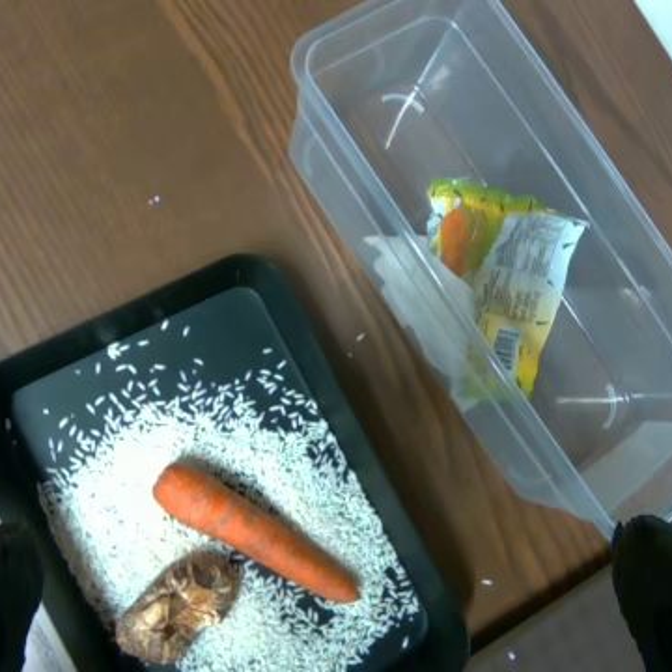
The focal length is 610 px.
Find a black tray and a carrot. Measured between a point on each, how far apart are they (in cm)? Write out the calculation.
Black tray: at (12, 475), depth ≈ 33.3 cm
Carrot: at (195, 495), depth ≈ 33.2 cm
Offset in the image plane ≈ 10.2 cm
Depth offset = 33.3 − 33.2 = 0.1 cm
Distance = √(offset in the image plane² + depth offset²) = √(10.2² + 0.1²) = 10.2 cm
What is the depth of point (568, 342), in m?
0.429
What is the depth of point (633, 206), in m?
0.352
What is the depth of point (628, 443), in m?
0.406
